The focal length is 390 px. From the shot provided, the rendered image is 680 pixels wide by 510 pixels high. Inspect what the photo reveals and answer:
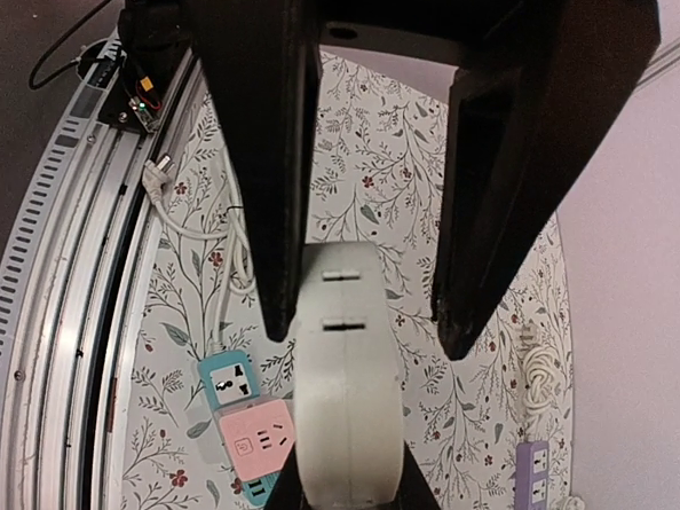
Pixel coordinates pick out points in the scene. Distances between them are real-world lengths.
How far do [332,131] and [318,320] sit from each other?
1.671 feet

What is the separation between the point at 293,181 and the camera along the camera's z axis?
0.060 m

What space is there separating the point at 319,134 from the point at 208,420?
391 millimetres

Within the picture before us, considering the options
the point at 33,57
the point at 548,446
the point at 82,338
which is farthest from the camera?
the point at 548,446

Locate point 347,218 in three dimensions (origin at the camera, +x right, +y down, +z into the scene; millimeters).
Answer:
(10, -47, 505)

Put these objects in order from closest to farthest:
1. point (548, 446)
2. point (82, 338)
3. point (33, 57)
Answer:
point (82, 338) < point (33, 57) < point (548, 446)

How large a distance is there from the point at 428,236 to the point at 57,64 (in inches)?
22.85

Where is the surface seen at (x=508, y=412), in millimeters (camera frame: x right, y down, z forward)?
(256, 239, 525)

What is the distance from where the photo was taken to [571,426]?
0.580 m

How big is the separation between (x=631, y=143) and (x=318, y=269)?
784 mm

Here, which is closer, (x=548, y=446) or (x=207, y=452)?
(x=207, y=452)

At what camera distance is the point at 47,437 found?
0.279 metres

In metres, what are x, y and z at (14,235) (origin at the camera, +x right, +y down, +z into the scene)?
(-0.349, -0.020, 0.317)

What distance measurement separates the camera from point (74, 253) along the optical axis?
1.135 ft

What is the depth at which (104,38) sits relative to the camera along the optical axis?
16.68 inches

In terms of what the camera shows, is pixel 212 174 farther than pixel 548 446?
No

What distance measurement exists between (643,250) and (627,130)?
24.3 centimetres

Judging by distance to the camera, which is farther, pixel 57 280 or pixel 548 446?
pixel 548 446

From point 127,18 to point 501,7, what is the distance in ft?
1.367

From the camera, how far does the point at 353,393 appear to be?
0.189 ft

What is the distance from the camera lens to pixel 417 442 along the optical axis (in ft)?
1.467

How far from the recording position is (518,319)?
589 mm

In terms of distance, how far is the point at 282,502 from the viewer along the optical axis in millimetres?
64
